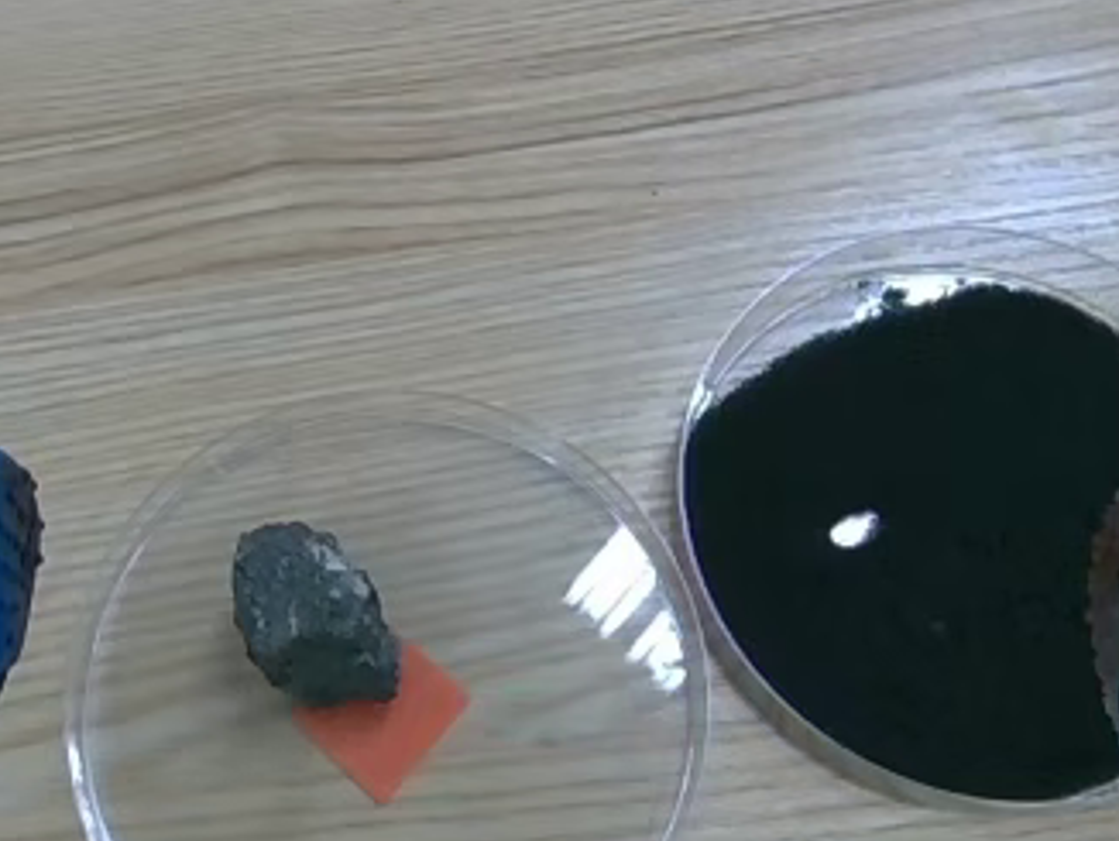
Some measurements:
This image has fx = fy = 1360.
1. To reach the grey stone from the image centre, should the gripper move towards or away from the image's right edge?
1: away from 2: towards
1
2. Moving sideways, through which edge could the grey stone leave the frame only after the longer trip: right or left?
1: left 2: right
2
